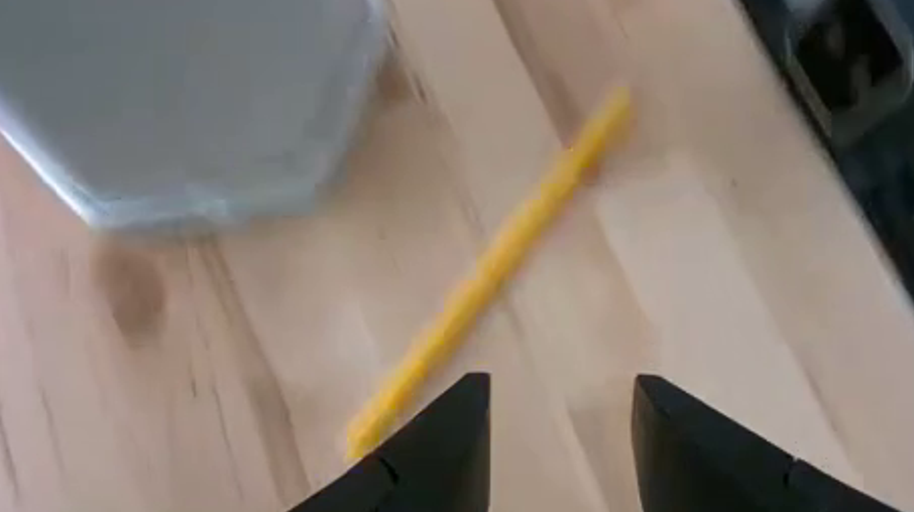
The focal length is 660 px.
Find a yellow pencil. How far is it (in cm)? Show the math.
Pixel: (529, 220)
Endpoints: (349, 456), (629, 91)
Apparent size = sqrt((629 - 349)**2 + (456 - 91)**2) = 460 px
Actual size ~ 16.6 cm
Distance from the camera = focal length * actual size / apparent size = 660 * 16.6 / 460 = 23.8 cm
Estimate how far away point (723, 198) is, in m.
0.243
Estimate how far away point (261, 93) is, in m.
0.164
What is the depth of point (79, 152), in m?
0.151
